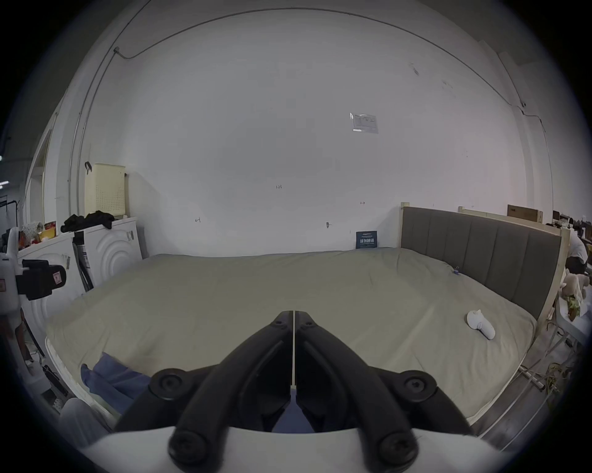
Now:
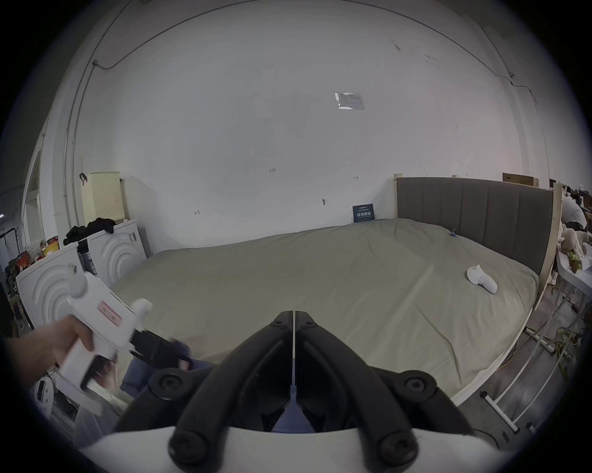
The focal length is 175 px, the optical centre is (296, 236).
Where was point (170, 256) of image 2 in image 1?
[165, 261]
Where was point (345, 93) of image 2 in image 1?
[360, 115]
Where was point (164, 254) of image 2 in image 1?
[160, 257]
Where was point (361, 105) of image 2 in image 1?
[375, 129]
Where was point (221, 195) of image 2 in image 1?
[224, 206]
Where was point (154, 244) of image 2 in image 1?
[151, 245]
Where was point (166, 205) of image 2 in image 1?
[168, 208]
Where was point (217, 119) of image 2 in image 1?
[229, 128]
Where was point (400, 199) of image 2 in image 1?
[405, 229]
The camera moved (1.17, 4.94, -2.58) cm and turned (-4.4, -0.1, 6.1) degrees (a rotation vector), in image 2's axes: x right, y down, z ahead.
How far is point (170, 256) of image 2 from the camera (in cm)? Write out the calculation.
Same point in image 1: (165, 261)
Lens distortion: too large to triangulate
Depth ≈ 103.7 cm
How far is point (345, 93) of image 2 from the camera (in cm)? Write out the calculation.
Same point in image 1: (360, 115)
Lens distortion: too large to triangulate
Depth ≈ 103.8 cm
